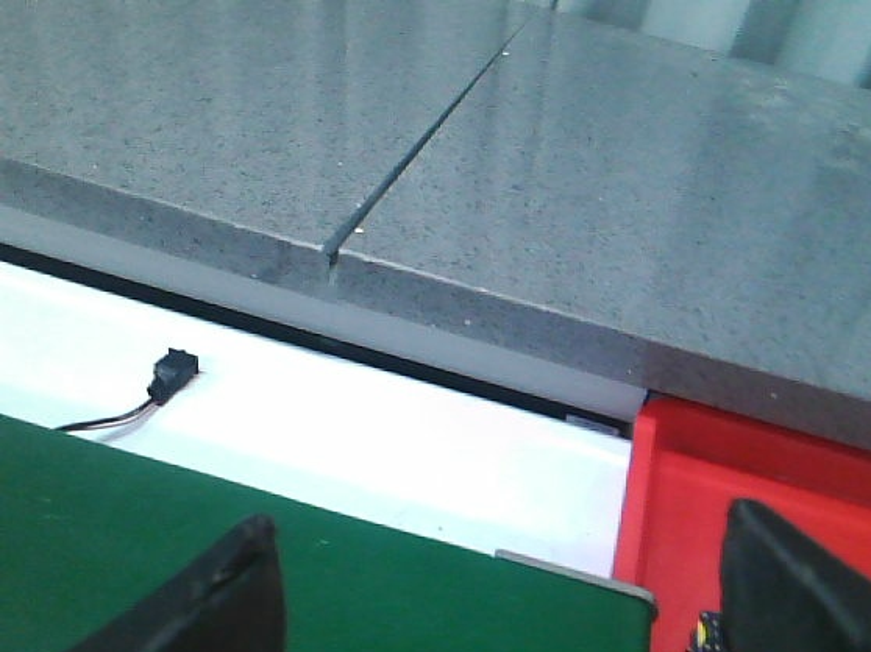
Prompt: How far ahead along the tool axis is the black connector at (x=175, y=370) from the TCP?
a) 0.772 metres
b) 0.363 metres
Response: b

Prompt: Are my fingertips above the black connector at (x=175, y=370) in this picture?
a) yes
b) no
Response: b

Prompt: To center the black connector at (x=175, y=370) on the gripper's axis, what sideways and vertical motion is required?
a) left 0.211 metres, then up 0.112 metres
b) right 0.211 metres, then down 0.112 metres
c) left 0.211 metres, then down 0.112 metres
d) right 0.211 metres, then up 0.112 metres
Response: c

